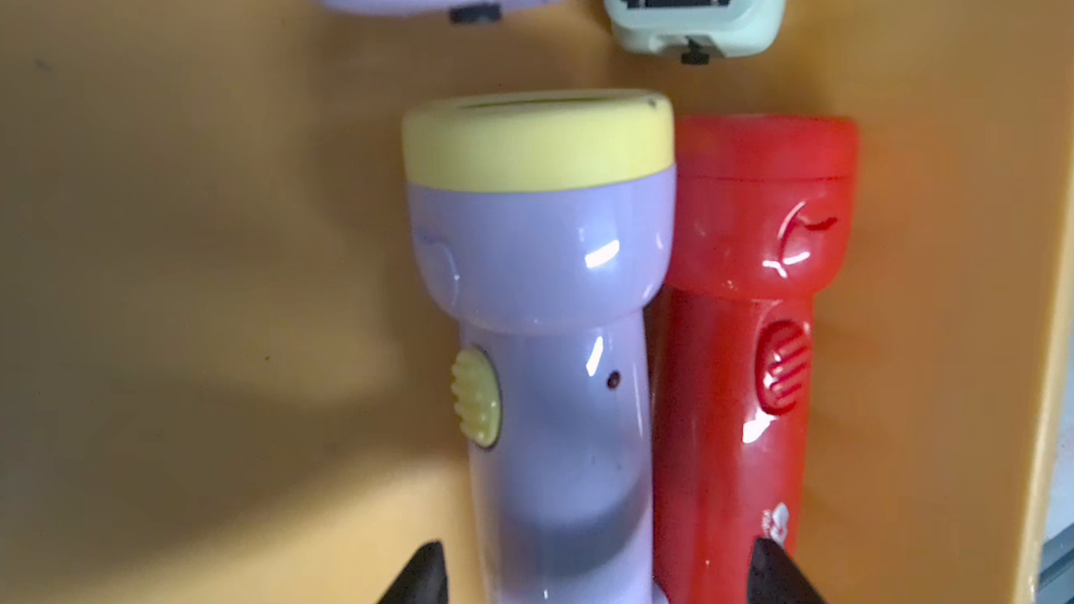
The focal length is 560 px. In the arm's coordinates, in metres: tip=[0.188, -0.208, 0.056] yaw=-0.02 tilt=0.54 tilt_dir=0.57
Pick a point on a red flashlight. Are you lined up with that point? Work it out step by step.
Red flashlight: pixel (766, 174)
Where the gripper would land: (597, 547)
Offset right in the picture ≈ 0.034 m
Offset up in the picture ≈ 0.059 m
Picture right, in the arm's axes = (cos(yaw), sin(yaw)) = (cos(-0.02), sin(-0.02)) = (1.000, -0.020)
Picture up, in the arm's axes = (-sin(yaw), cos(yaw)) = (0.020, 1.000)
Move = offset right × picture right + offset up × picture up = 0.034 × (1.000, -0.020) + 0.059 × (0.020, 1.000) = (0.035, 0.058) m
New position = tip + move = (0.188, -0.208) + (0.035, 0.058) = (0.223, -0.150) m
Length of the move = √(0.035² + 0.058²) = 0.068 m
Lined up (within 0.02 m)? 0.068 ≥ 0.02, so no
